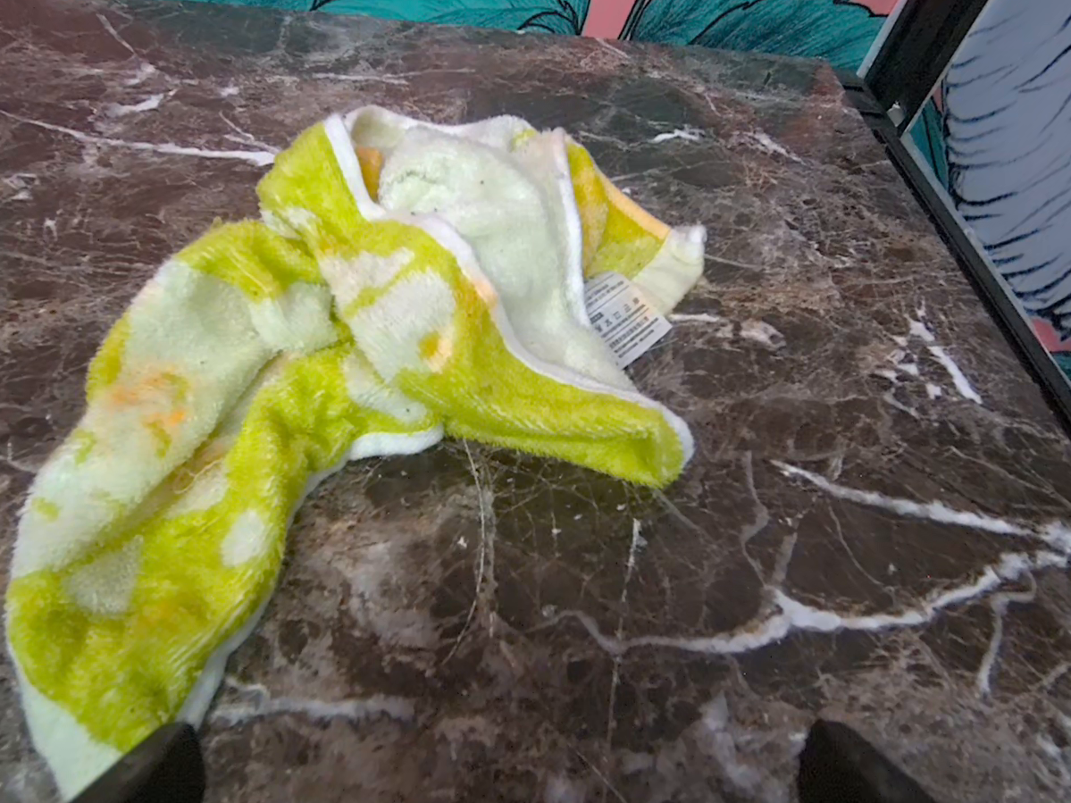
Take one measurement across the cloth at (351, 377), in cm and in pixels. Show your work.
Actual span ≈ 23.3 cm
Endpoints: (13, 554), (655, 219)
Span in the image = √((655 - 13)² + (554 - 219)²) = 724 px
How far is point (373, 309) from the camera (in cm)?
16.8
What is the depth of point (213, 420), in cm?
17.3
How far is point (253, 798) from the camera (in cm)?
13.6
